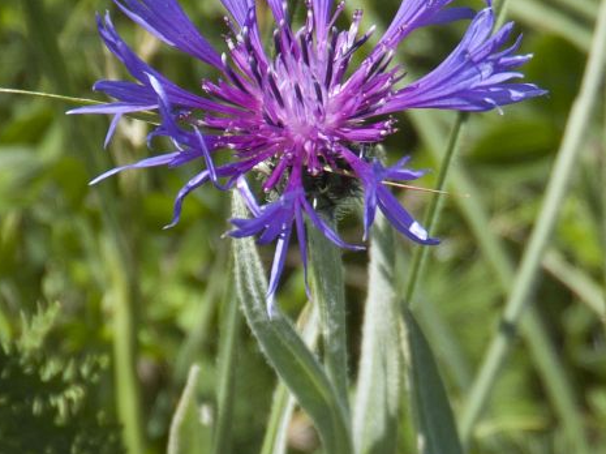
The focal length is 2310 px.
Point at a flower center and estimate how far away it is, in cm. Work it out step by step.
Pixel: (297, 98)
Edge pixels: (203, 116), (394, 81)
Span in pixels = sqrt((394 - 203)^2 + (116 - 81)^2) = 194 px
True span ≈ 2.2 cm
Distance from the camera = focal length * true span / span in pixels = 2310 * 2.2 / 194 = 26.2 cm
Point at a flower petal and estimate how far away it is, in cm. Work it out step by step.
Pixel: (471, 73)
Edge pixels: (385, 110), (529, 56)
Span in pixels = sqrt((529 - 385)^2 + (110 - 56)^2) = 154 px
True span ≈ 1.7 cm
Distance from the camera = focal length * true span / span in pixels = 2310 * 1.7 / 154 = 25.5 cm
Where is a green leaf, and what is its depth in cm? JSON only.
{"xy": [375, 403], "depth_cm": 29.5}
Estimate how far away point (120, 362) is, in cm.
35.5
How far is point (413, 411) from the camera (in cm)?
29.1
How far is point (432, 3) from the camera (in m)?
0.269
